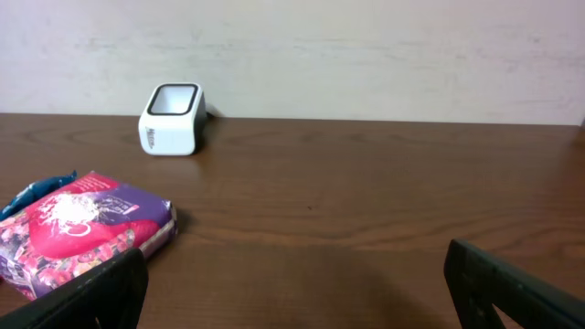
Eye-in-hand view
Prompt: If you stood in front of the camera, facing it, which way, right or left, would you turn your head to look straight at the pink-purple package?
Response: right

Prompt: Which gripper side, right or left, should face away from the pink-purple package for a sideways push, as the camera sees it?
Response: right

